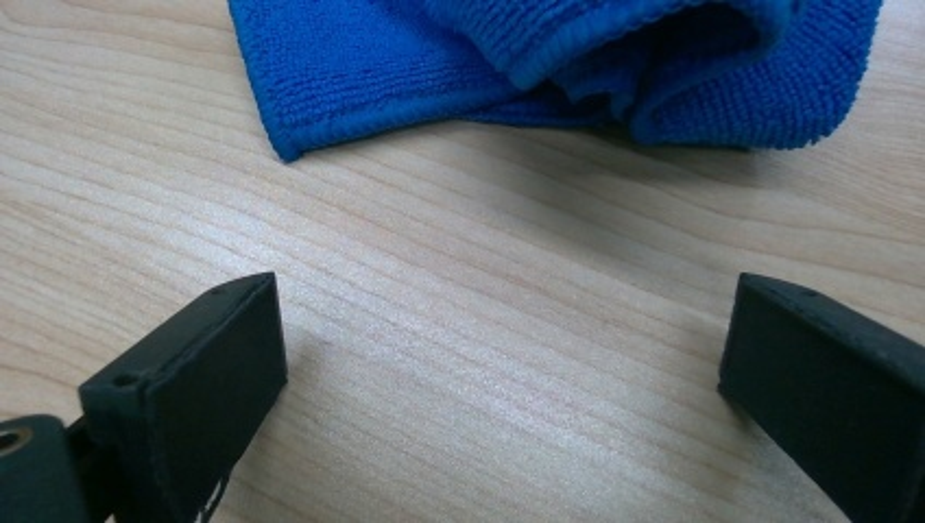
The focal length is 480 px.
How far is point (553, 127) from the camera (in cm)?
16.4
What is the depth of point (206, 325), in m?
0.072
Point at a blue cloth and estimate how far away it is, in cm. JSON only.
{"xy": [701, 70], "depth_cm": 11.1}
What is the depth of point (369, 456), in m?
0.123
